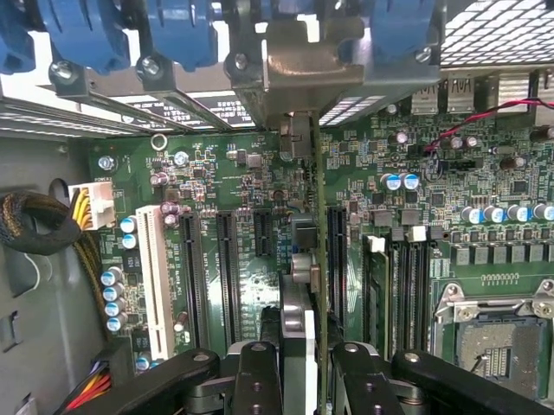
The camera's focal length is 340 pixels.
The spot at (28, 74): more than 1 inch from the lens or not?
yes

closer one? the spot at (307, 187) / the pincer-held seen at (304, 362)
pincer-held seen at (304, 362)

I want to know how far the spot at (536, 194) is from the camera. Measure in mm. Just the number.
188

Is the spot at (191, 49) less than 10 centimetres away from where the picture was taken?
yes

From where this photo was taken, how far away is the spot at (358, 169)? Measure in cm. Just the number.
18.7

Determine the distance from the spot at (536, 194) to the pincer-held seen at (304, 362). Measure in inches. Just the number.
6.5

